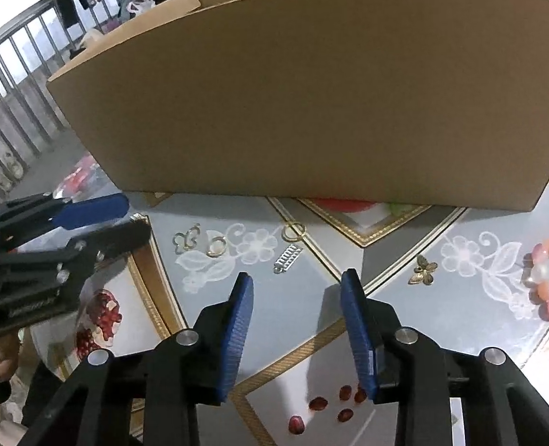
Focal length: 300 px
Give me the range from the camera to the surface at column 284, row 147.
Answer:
Around 14.0 centimetres.
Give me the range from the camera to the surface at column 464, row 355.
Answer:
Around 7.0 centimetres.
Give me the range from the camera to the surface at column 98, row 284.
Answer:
Around 17.7 centimetres.
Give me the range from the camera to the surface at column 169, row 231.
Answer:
Around 18.7 centimetres.
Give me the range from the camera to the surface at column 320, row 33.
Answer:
Around 8.6 centimetres.
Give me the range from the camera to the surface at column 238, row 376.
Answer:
Around 12.2 centimetres.
